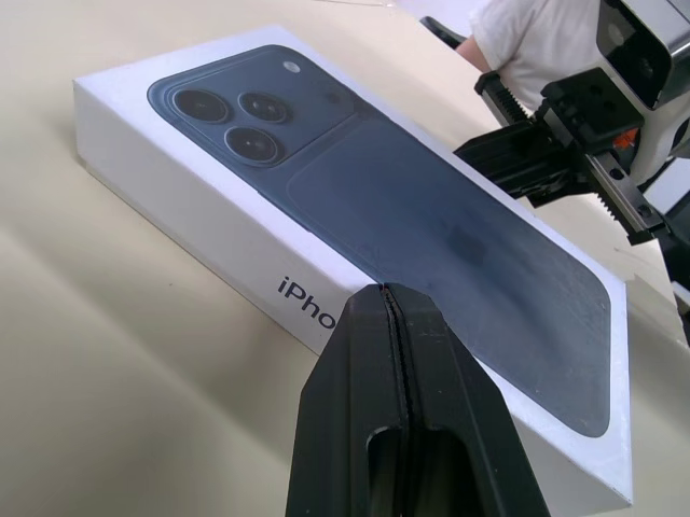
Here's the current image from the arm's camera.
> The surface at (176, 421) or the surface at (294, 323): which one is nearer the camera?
the surface at (176, 421)
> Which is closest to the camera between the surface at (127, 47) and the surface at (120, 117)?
the surface at (120, 117)
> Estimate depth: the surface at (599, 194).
0.19 m
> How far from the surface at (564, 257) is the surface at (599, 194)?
0.05 m
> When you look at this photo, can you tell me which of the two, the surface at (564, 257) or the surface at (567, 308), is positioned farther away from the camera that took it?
the surface at (564, 257)
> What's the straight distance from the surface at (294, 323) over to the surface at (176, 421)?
0.04 m
